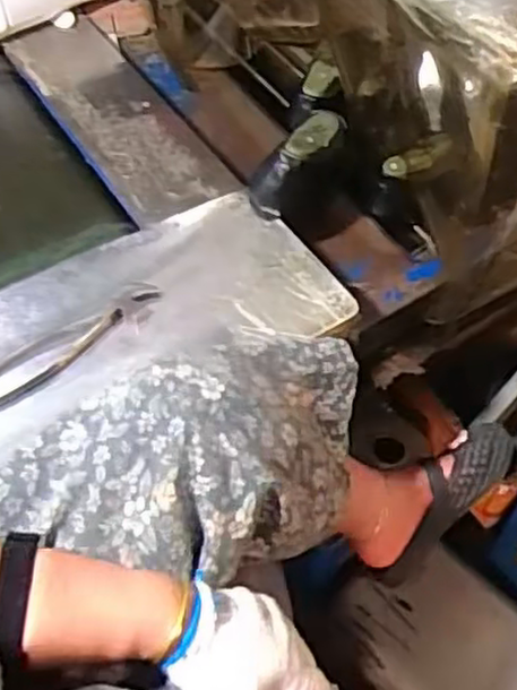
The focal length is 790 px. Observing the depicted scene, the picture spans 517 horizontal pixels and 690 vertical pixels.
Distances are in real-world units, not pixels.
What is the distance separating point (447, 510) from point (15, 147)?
2.339ft

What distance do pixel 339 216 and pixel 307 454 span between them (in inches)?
16.59

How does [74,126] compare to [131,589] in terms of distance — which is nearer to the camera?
[131,589]

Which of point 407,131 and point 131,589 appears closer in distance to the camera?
point 131,589

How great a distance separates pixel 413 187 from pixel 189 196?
287 millimetres

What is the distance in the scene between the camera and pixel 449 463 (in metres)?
0.962

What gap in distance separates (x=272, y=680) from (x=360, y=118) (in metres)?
0.740

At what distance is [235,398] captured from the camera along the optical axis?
0.647m

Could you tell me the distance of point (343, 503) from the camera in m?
0.784

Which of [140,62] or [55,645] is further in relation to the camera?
[140,62]

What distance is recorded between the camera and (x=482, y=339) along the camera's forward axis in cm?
143.4

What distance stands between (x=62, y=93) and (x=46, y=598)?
74.1 cm

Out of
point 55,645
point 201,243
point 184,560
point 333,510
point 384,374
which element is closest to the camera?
point 55,645

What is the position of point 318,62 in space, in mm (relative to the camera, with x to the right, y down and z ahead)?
(84, -401, 1076)

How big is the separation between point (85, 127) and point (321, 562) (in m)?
0.750

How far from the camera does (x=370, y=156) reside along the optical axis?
104.2 cm

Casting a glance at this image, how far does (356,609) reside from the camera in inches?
49.17

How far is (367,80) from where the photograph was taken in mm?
1058

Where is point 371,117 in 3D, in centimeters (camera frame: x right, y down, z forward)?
(15.5, -31.3, 104.7)

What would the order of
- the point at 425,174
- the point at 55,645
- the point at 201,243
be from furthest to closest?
the point at 425,174 → the point at 201,243 → the point at 55,645

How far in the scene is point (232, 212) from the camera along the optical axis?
903 millimetres

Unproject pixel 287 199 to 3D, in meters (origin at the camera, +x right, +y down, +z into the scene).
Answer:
(0.039, -0.196, 1.045)

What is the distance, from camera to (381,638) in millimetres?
1234
